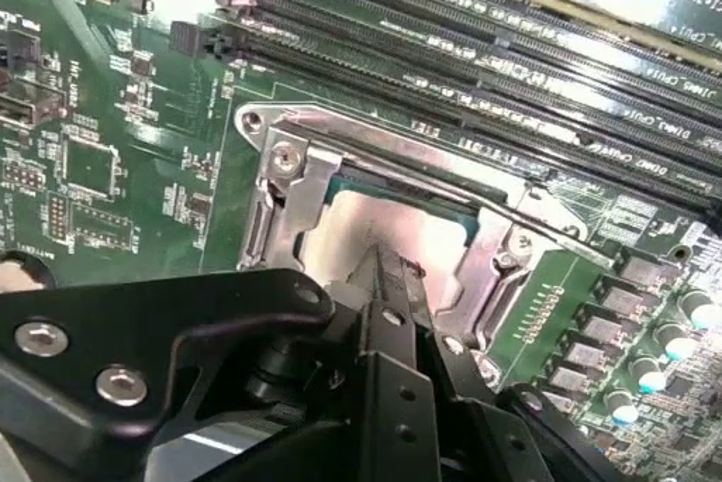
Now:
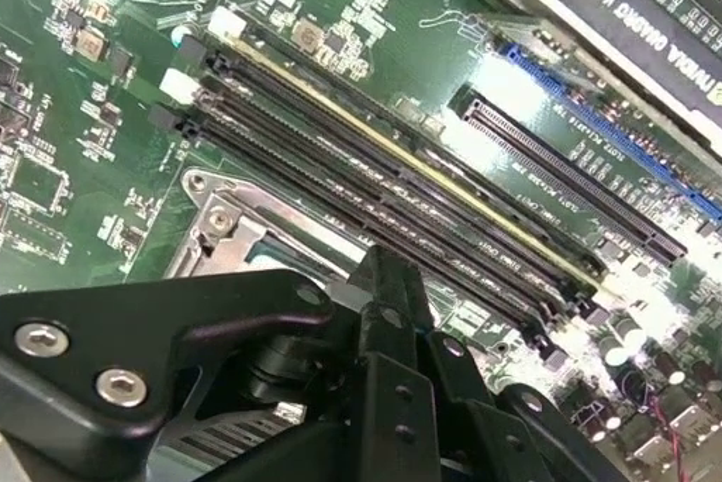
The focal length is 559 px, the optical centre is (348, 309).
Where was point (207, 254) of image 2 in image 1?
[281, 205]
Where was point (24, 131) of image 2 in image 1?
[63, 111]
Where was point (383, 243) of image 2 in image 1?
[491, 143]
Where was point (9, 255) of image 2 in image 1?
[84, 255]
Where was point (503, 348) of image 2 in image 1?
[682, 254]
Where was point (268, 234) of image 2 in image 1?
[344, 163]
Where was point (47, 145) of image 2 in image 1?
[88, 121]
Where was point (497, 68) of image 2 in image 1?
out of view
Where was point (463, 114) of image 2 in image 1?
out of view
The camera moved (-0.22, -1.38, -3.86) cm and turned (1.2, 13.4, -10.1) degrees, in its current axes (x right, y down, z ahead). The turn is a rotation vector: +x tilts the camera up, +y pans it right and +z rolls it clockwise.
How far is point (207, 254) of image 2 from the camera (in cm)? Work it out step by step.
Match in image 1: (281, 205)
Lens distortion: small
Without the rotation = (281, 205) rotated by (-1.2, -13.4, 10.1) degrees = (163, 189)
Shift in y = 189 - 254 = -65 px
Pixels from centre = 189 - 309 = -120 px
Depth = (focal length · move down - pixels from centre · move ahead) / shift = (559 · (-1.38) - (-120) · (-3.86)) / (-65) = (-771.42 - 463.2) / (-65) = -1234.62 / (-65) = 19.0 cm
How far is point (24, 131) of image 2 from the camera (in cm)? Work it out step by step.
Match in image 1: (63, 111)
Lens distortion: small
Without the rotation = (63, 111) rotated by (-1.2, -13.4, 10.1) degrees = (-76, 28)
Shift in y = 28 - 131 = -103 px
Pixels from centre = 28 - 309 = -281 px
Depth = (focal length · move down - pixels from centre · move ahead) / shift = (559 · (-1.38) - (-281) · (-3.86)) / (-103) = (-771.42 - 1084.66) / (-103) = -1856.08 / (-103) = 18.0 cm
